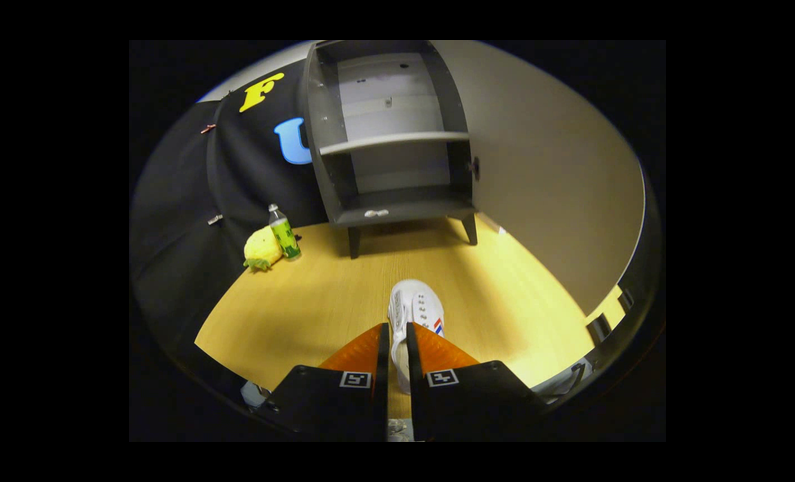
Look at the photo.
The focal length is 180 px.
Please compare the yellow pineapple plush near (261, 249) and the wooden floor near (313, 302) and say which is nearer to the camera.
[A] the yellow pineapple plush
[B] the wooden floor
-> [B]
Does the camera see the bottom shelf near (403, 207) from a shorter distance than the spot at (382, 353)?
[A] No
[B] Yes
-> [A]
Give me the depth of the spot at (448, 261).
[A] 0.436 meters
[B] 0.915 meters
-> [A]
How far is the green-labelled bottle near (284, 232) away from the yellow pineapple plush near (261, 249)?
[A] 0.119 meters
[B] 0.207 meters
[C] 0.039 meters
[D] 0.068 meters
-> [A]
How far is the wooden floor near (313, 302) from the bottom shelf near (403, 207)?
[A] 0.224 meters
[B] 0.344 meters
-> [B]
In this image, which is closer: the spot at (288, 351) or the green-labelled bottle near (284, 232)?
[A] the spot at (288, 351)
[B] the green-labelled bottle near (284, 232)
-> [A]
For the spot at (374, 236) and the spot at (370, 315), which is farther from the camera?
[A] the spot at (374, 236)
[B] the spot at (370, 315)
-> [A]
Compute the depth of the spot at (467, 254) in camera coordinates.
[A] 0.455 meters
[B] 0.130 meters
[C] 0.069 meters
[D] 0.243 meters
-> [A]
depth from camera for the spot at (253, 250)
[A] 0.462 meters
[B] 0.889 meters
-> [A]
